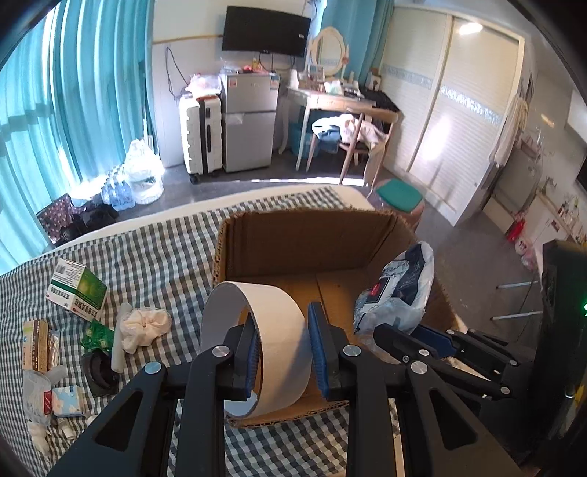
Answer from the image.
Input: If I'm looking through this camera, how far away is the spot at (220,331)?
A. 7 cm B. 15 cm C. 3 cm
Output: B
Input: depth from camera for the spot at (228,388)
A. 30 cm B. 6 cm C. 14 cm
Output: B
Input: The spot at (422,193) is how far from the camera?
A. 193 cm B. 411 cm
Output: A
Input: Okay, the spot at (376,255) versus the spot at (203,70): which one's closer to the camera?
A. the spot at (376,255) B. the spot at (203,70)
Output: A
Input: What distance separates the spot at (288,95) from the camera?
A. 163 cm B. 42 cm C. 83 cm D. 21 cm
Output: A
